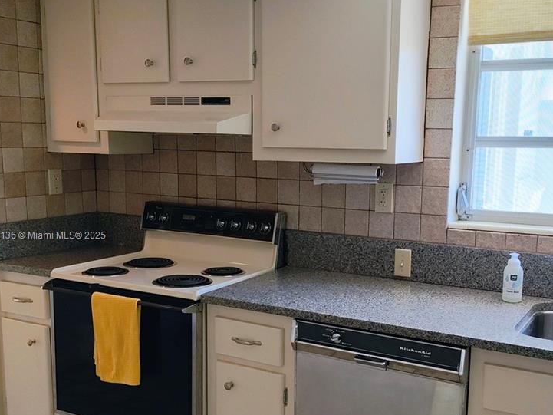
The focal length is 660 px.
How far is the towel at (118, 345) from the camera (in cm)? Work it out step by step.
Opposite edges: (115, 295), (115, 384)
Actual size ≈ 34.4 cm
Apparent size = 384 - 295 = 89 px
Distance = focal length × actual size / apparent size = 660 × 34.4 / 89 = 255.1 cm
